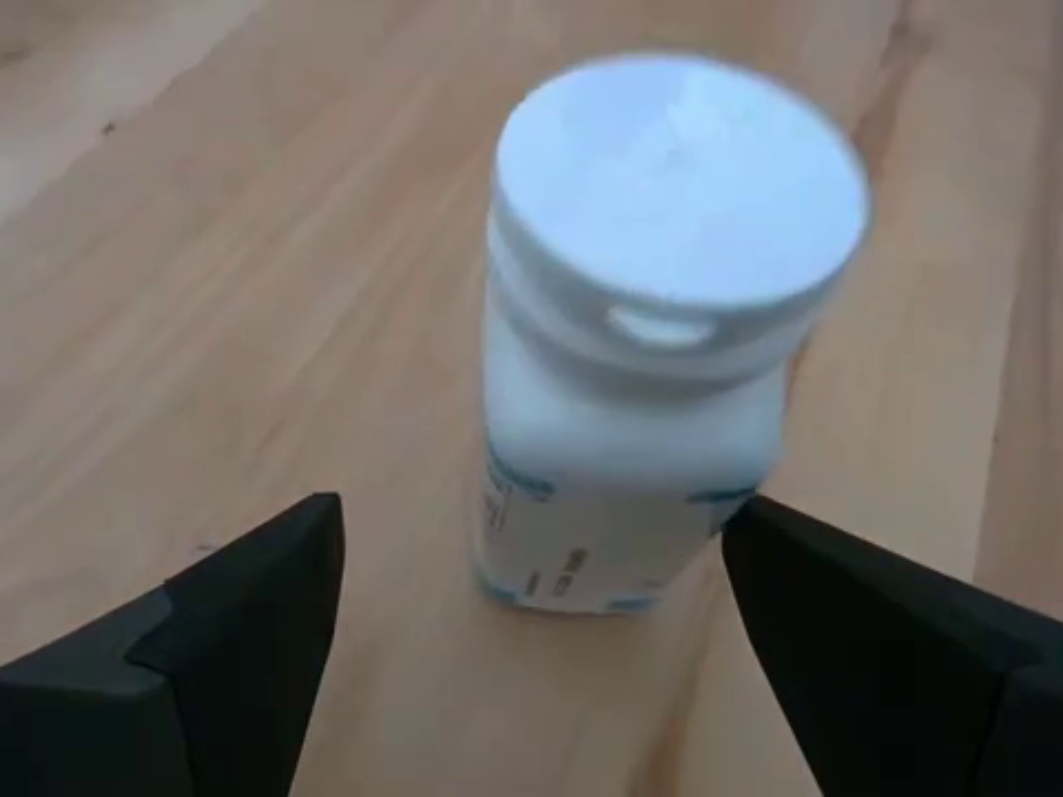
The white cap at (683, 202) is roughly 4 cm across.
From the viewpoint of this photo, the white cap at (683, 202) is 7 cm away.
